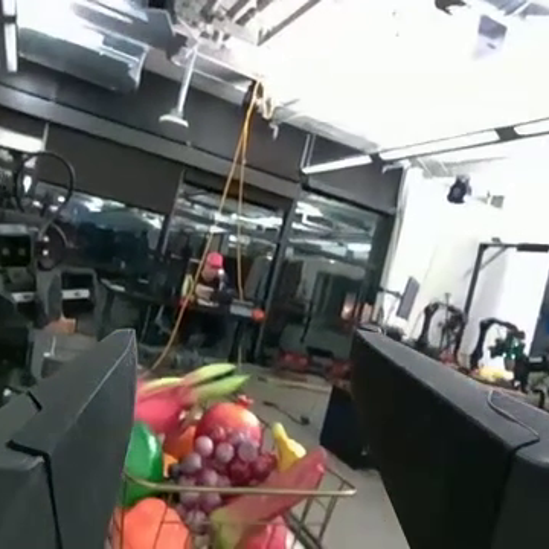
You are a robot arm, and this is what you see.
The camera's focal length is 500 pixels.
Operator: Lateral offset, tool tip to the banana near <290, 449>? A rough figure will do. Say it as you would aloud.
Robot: Right: six centimetres
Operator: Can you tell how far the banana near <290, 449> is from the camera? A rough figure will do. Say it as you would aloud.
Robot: Forty-five centimetres
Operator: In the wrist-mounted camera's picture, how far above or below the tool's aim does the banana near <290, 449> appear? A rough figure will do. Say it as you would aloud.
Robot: Down: twenty-six centimetres
